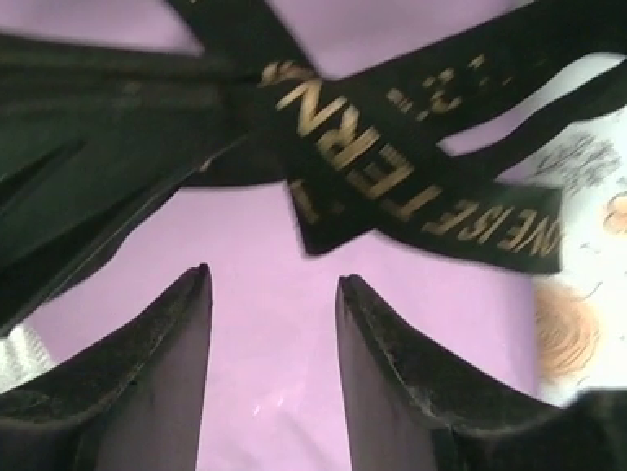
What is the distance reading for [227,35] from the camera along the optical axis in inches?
7.13

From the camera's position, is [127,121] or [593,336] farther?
[593,336]

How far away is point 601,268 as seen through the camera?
0.689 ft

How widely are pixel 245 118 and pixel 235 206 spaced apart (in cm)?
7.2

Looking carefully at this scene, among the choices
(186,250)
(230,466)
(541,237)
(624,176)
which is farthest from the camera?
(230,466)

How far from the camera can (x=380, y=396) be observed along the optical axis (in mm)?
86

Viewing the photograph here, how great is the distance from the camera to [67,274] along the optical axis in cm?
14.1

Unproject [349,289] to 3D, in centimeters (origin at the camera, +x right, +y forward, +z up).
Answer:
(0.7, 13.3, -1.1)

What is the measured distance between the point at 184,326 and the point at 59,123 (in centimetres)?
4.6

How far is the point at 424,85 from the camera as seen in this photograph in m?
0.166

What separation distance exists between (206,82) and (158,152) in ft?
0.059

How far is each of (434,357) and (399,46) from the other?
10.1 centimetres

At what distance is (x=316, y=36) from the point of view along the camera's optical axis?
0.173m

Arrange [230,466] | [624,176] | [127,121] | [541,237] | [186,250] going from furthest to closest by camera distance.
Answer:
[230,466] → [186,250] → [624,176] → [541,237] → [127,121]

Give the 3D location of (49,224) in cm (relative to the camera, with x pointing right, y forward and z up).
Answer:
(-5.8, 13.7, 0.2)

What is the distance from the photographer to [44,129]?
0.117m

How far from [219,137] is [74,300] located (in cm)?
13.8

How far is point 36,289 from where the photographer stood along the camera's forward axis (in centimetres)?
13.9

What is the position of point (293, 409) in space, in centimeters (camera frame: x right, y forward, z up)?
(-0.7, 23.0, -6.2)

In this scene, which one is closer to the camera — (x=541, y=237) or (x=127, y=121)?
(x=127, y=121)

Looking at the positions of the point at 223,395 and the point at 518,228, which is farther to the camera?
the point at 223,395

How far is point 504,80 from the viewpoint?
0.550 ft

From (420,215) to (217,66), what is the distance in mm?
54
